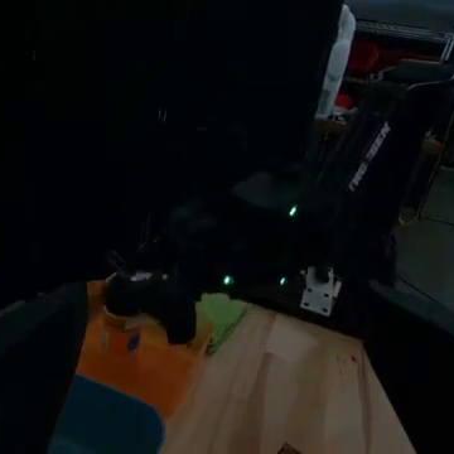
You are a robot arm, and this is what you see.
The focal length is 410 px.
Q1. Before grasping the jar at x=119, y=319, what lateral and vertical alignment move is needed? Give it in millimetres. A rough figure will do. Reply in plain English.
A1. You'd go 93 mm left and 203 mm down.

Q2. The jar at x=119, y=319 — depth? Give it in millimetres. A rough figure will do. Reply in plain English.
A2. Somewhere near 473 mm.

